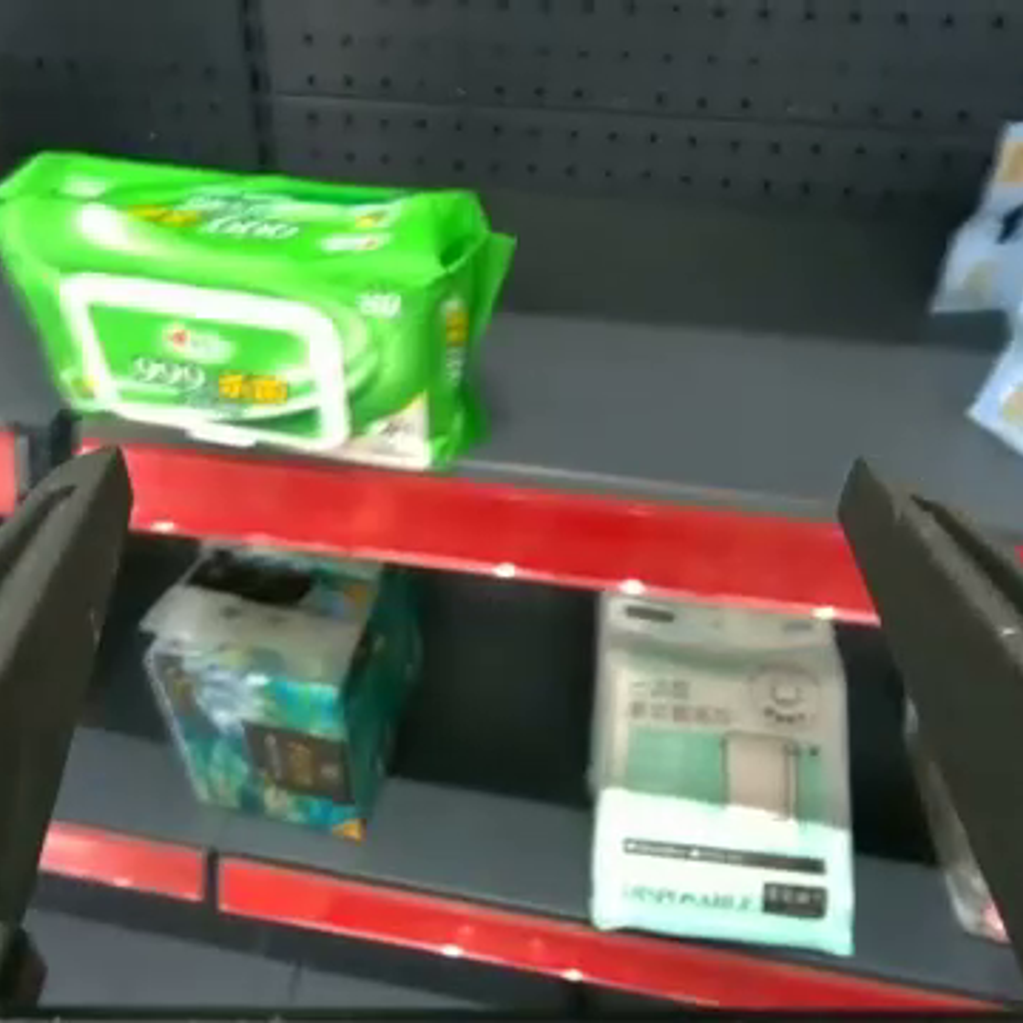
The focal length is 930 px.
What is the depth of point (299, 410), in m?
0.402
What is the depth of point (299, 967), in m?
1.053
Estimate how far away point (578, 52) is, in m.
0.573
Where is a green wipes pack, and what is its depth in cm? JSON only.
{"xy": [248, 302], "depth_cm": 37.0}
